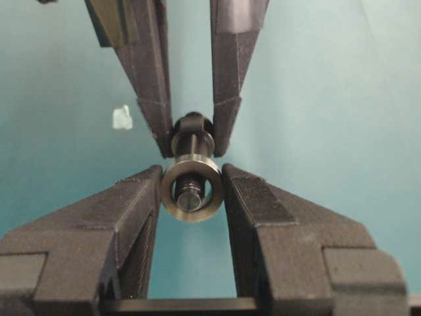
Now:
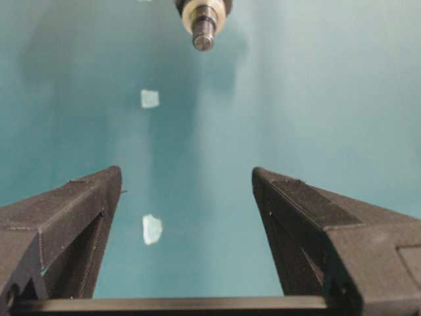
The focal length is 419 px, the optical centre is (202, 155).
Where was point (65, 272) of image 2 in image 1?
on the gripper
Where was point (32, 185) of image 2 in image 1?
out of view
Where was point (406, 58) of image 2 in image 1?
out of view
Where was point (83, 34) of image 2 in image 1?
[39, 171]
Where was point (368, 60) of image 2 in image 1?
[398, 208]
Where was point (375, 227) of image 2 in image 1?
on the gripper
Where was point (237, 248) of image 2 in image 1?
out of view
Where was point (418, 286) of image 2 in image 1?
on the gripper
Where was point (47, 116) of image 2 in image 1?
out of view
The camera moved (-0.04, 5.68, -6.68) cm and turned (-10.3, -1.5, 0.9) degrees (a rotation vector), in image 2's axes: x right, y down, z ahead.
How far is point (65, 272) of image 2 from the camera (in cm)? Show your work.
In image 1: it moves with the camera, so can't triangulate
Depth by eye ≈ 11.9 cm
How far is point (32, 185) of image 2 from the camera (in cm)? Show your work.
In image 1: out of view, so can't triangulate
Depth by eye ≈ 27.6 cm
